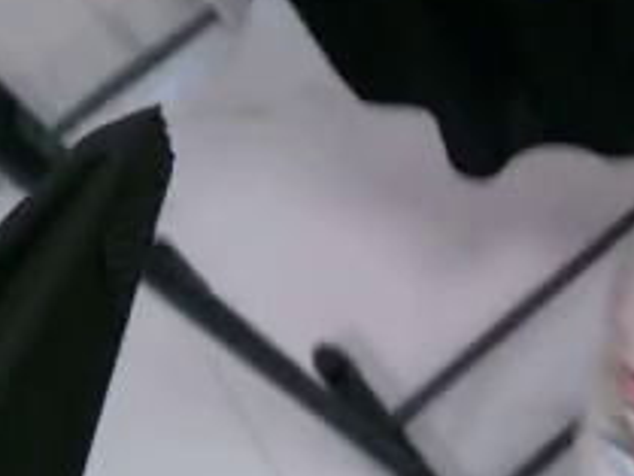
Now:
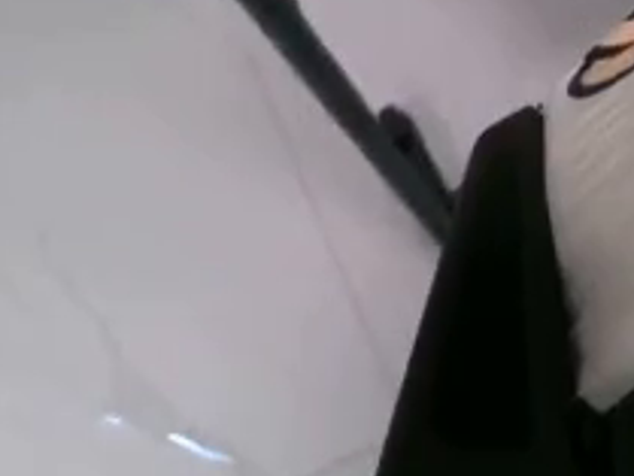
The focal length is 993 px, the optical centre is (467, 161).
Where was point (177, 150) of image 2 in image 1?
[127, 426]
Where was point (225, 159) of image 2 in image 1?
[175, 426]
